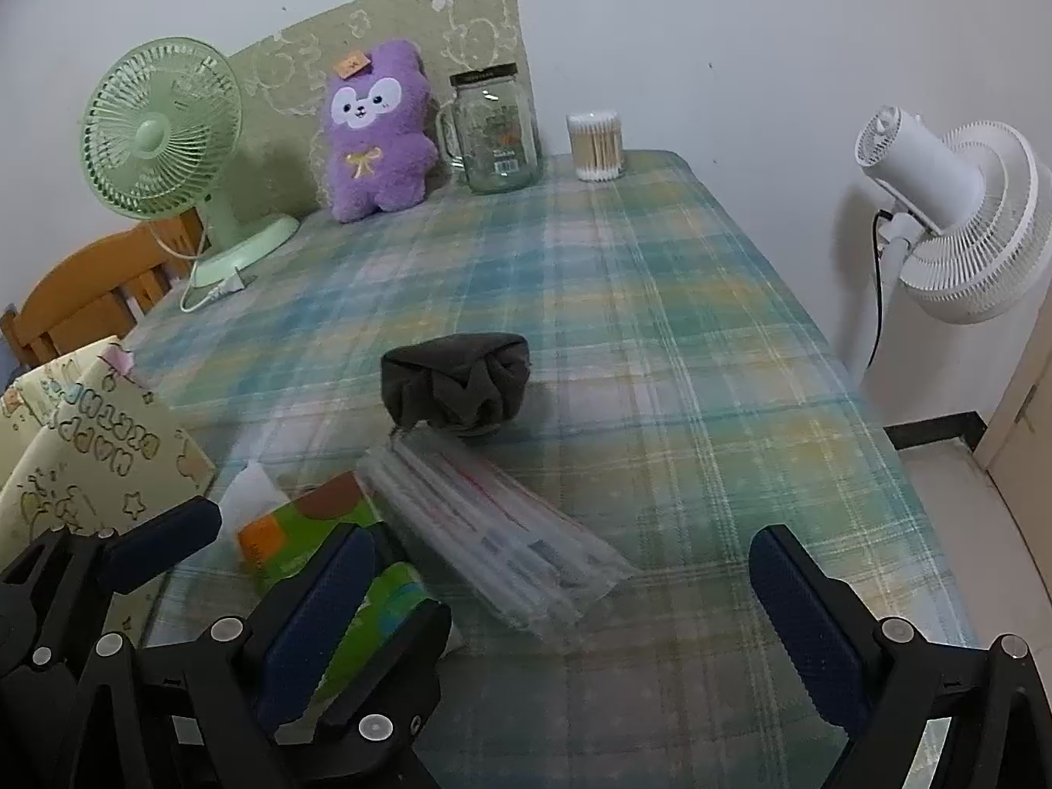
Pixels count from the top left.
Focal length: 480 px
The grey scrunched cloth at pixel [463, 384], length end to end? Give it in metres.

At full length, the grey scrunched cloth at pixel [463, 384] measures close to 0.056 m.

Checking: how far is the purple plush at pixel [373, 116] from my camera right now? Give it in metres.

The camera depth at the purple plush at pixel [373, 116] is 0.435 m.

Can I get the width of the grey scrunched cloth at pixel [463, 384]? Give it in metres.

The width of the grey scrunched cloth at pixel [463, 384] is 0.037 m.

